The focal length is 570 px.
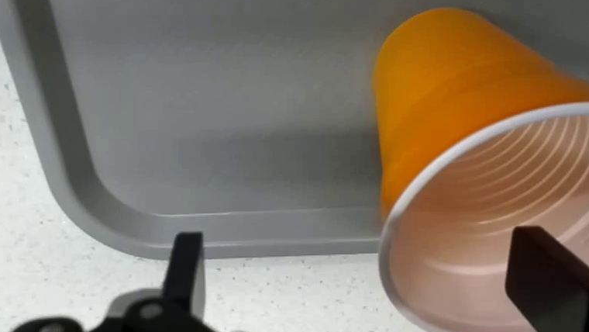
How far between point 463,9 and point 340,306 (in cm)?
19.3

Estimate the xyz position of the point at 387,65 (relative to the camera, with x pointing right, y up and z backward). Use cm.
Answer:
(3.8, 4.2, -24.2)

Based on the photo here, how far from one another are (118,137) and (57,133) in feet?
0.097

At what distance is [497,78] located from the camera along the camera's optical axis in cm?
17.3

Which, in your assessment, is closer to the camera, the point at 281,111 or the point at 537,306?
the point at 537,306

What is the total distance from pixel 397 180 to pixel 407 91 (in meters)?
0.049

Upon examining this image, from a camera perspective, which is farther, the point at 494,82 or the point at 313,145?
the point at 313,145

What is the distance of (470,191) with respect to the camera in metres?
0.220

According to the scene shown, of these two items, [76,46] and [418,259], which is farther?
[76,46]

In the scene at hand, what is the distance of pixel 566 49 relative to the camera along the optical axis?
0.879ft

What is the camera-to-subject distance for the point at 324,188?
30.4 centimetres

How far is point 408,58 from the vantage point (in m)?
0.223

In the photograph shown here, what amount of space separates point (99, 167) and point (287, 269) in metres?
0.126

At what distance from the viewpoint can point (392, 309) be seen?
1.192 ft

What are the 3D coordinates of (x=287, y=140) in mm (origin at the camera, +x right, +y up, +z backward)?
(-4, 13, -286)

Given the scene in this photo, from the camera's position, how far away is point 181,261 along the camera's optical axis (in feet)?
0.449

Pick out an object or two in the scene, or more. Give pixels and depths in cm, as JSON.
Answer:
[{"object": "orange cup", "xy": [439, 86], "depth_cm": 18.6}]

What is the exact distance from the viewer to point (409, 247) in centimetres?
19.0
